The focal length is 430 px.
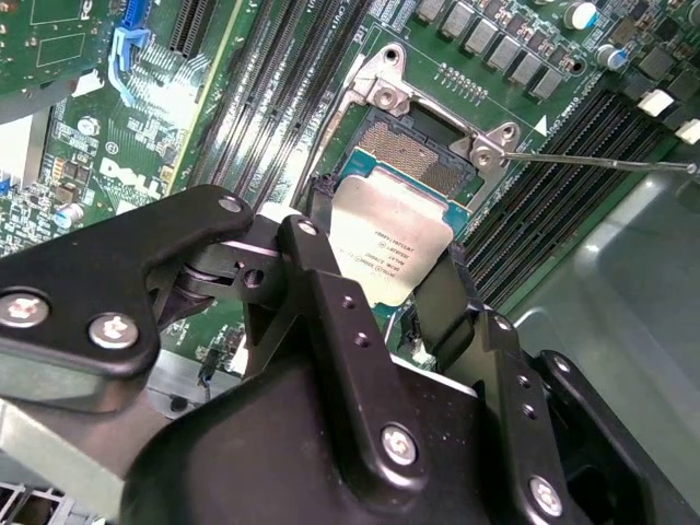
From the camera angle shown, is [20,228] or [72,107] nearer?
[72,107]

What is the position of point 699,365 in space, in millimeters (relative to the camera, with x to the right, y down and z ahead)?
(111, 34, 136)

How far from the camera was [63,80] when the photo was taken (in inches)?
5.35

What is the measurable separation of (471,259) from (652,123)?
0.089 m

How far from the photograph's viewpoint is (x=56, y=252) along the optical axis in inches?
2.68

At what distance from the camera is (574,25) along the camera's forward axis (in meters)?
0.144

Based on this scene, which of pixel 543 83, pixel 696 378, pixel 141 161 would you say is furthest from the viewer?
pixel 141 161

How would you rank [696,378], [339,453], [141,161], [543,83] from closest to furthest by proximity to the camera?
[339,453], [696,378], [543,83], [141,161]

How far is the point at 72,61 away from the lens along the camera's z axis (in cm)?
12.8

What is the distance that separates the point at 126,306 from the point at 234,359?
0.188m

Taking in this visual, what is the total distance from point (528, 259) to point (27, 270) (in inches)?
7.60

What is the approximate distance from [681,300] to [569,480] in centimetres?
9.4

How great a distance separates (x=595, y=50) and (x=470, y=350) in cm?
12.2

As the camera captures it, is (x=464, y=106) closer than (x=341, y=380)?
No

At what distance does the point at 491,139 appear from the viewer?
0.172 meters

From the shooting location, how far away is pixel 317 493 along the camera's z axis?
0.057m

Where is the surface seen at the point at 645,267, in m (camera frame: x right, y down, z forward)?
(0.118, 0.003, 0.170)

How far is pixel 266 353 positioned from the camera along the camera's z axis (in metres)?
0.097

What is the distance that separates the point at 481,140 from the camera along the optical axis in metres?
0.170

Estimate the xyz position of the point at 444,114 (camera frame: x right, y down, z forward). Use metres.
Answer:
(0.036, -0.056, 0.165)

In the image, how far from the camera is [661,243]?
169 mm

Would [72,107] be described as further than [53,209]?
No

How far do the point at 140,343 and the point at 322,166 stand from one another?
130 mm
